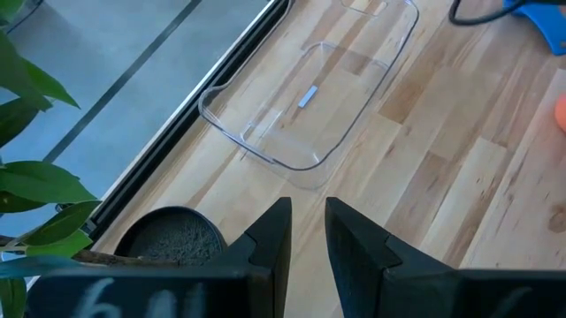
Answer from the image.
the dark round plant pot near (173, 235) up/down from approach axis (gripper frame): down 12.1 centimeters
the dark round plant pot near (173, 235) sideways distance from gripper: left 12.8 centimeters
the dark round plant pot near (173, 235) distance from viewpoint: 30.1 centimeters
